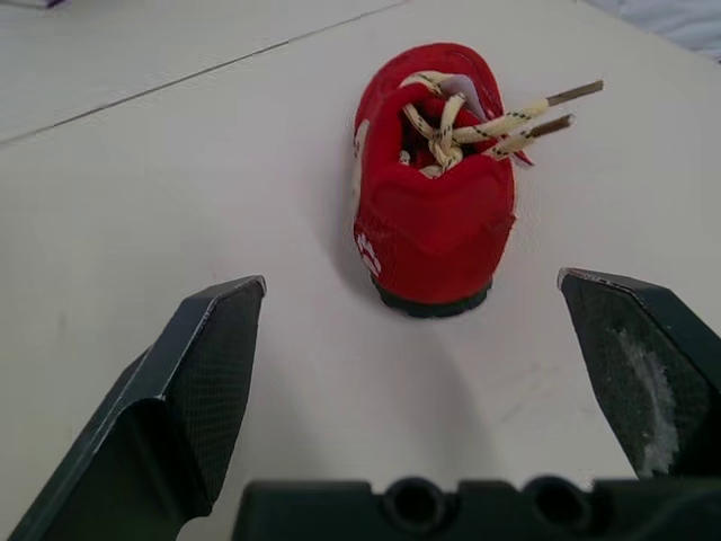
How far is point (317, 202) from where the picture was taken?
~8.4 inches
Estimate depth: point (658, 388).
~2.6 inches
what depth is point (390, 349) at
~6.6 inches
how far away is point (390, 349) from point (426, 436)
~1.3 inches
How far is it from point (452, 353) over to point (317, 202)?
~3.8 inches
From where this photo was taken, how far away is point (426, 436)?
~5.8 inches
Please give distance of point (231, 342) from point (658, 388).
~2.8 inches
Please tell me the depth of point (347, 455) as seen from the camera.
~5.7 inches
